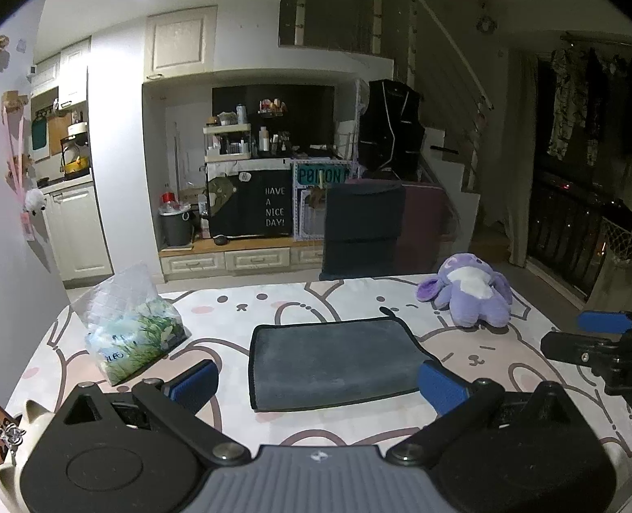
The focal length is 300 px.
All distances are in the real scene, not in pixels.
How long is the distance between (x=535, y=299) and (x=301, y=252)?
198.5 centimetres

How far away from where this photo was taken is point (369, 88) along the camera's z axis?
5.955ft

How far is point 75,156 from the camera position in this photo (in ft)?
5.785

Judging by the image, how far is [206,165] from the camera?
6.491 feet

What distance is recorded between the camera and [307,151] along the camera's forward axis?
2287 millimetres

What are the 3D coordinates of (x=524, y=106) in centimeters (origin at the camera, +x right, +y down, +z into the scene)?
(207.9, -160.0, 226.9)

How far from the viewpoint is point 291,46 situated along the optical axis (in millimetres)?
1611

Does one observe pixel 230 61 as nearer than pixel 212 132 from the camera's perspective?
Yes

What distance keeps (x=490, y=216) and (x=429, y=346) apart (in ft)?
9.680

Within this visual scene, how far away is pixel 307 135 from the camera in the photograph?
2313 mm

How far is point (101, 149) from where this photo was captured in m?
1.619

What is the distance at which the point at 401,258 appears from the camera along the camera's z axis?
2.174 m

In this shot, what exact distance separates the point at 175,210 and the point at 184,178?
1.312ft

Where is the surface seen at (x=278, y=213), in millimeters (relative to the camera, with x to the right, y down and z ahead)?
(-268, -317, 2192)

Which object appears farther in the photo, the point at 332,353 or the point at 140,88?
the point at 140,88

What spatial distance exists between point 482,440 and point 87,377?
58.1cm

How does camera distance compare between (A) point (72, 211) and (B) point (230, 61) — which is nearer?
(B) point (230, 61)

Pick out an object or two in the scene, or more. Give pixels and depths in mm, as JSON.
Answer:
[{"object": "plush", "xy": [470, 292], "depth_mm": 574}, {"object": "bag", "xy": [132, 324], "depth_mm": 417}, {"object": "towel", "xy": [331, 361], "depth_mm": 466}, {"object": "table", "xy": [401, 418], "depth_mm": 374}]
